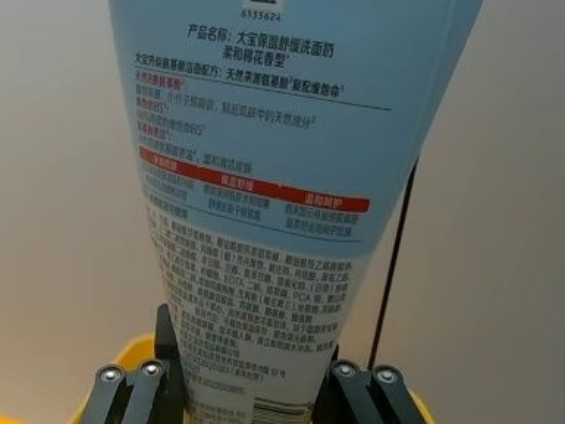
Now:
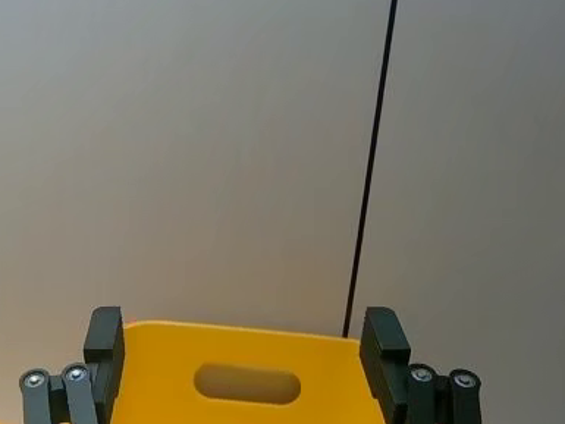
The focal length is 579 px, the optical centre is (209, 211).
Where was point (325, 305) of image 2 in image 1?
[349, 337]
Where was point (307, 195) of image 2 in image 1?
hidden
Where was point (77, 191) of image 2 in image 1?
[111, 198]
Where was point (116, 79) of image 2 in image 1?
hidden
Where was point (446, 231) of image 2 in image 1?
[482, 272]
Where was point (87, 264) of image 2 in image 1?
[114, 272]
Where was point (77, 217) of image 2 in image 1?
[109, 224]
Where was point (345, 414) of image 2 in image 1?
out of view
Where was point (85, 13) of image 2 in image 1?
hidden
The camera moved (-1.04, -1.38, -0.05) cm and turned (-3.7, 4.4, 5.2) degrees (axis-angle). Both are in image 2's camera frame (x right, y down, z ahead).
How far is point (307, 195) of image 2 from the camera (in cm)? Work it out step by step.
In image 1: hidden, so can't triangulate
Estimated depth ≈ 40.8 cm
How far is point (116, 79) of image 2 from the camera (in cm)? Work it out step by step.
In image 1: hidden, so can't triangulate
Estimated depth ≈ 39.3 cm
